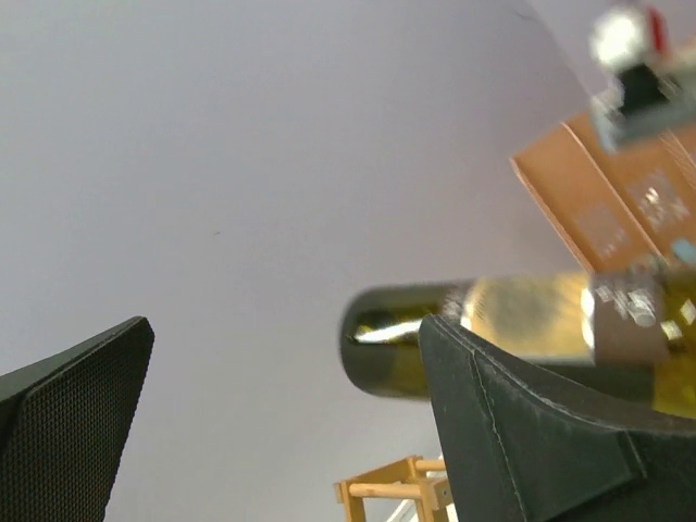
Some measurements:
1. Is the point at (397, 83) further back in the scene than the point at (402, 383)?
Yes
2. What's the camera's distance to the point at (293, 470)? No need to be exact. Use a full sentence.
The camera is separated from the point at (293, 470) by 670 mm.
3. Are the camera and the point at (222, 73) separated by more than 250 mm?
Yes
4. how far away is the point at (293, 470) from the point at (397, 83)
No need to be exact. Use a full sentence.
Measured point to point, the point at (397, 83) and the point at (293, 470) are 591 mm apart.
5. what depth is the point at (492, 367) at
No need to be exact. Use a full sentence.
Looking through the camera, the point at (492, 367) is about 102 mm away.
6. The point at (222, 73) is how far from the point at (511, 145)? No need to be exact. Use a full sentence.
Taking depth into account, the point at (511, 145) and the point at (222, 73) are 475 mm apart.
